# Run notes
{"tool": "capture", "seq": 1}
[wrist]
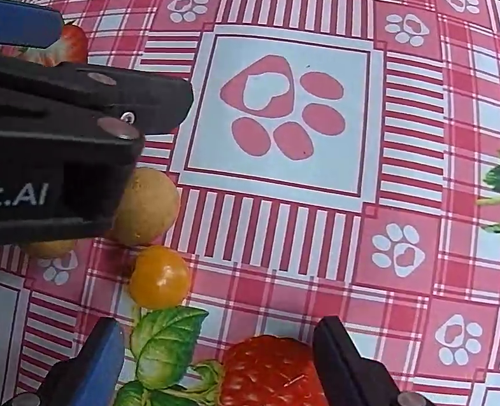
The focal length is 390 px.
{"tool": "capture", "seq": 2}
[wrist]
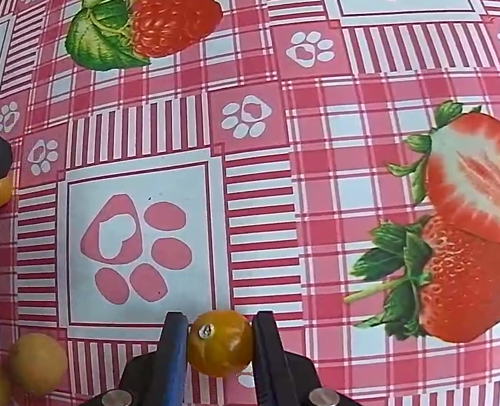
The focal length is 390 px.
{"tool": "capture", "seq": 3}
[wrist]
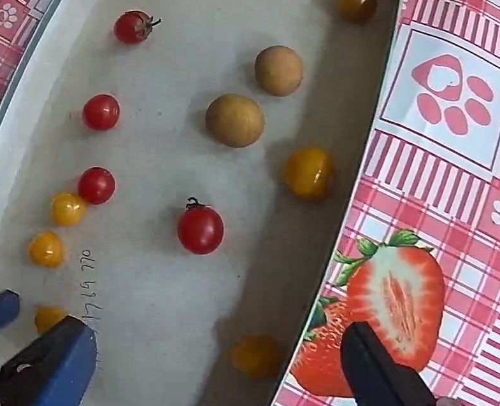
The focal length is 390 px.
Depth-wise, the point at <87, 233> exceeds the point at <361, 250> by 27 mm.
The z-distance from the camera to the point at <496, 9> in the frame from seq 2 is 140 mm.
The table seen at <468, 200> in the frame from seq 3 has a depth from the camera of 169 mm.
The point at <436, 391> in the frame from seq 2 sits 116 mm from the camera.
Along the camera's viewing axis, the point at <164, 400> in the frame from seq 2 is 71 mm out.
